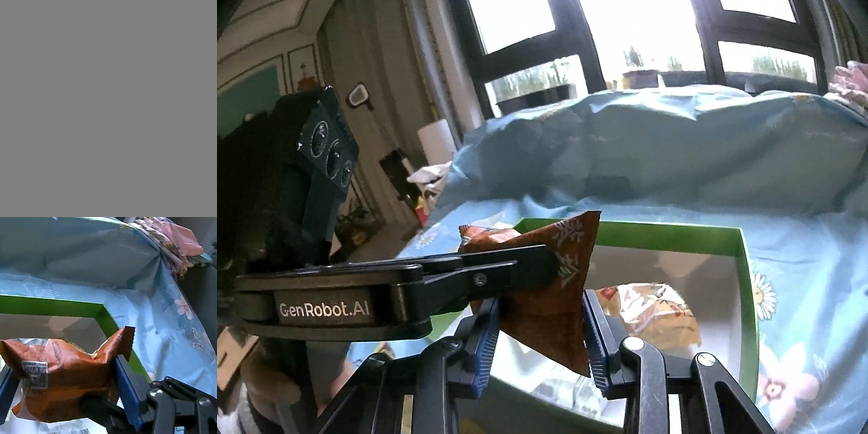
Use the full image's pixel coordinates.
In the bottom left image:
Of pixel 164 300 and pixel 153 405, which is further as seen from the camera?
pixel 164 300

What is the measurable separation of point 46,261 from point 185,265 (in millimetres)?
687

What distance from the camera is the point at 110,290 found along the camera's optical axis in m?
0.53

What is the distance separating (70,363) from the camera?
0.299ft

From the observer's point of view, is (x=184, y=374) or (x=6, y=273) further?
(x=184, y=374)

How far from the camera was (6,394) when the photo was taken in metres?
0.07

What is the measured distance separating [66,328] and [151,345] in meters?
0.21

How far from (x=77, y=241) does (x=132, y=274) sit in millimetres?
258

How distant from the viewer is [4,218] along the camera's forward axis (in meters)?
0.31

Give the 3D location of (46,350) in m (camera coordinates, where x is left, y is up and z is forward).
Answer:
(0.034, -0.014, 0.092)

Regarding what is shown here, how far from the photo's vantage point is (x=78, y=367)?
3.66 inches

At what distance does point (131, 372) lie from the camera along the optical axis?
3.92 inches

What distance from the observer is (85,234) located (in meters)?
0.48

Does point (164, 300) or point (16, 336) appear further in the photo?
point (164, 300)

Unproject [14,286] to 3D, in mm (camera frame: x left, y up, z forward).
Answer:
(194, 80, 321)

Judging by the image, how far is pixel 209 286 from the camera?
824mm

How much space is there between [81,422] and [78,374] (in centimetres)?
12.2
